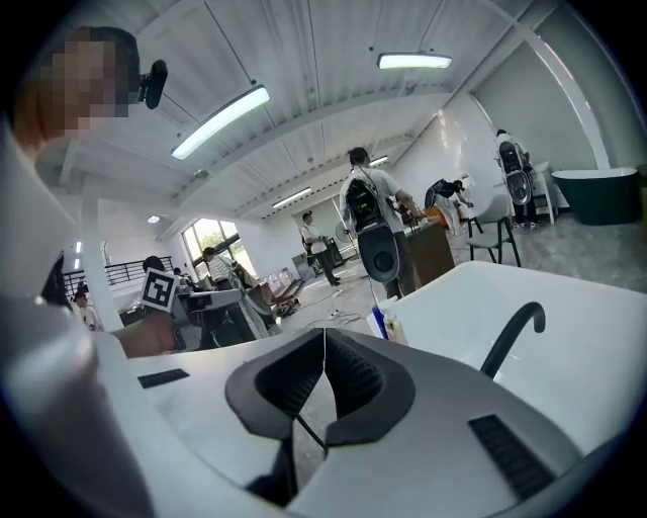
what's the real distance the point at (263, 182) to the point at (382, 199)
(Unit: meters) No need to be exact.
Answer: 3.0
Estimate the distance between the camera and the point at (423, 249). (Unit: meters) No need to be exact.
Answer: 1.3
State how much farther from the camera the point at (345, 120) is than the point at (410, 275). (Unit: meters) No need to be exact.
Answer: 0.9
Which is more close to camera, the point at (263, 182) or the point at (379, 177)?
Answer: point at (379, 177)
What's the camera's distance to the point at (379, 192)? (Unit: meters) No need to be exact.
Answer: 1.2
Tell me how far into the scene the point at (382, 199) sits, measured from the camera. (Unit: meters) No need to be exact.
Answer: 1.2
